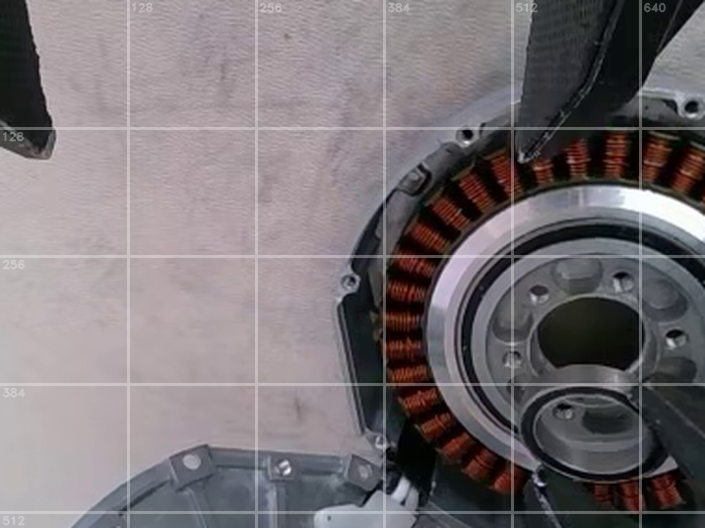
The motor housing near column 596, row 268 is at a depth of 11.2 cm.
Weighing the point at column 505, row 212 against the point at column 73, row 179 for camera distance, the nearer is the point at column 505, row 212.
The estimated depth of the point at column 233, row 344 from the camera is 15.1 cm.
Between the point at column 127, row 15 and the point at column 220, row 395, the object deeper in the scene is the point at column 220, row 395.
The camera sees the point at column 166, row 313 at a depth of 15.2 cm.
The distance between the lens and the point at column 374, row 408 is 12.4 cm.
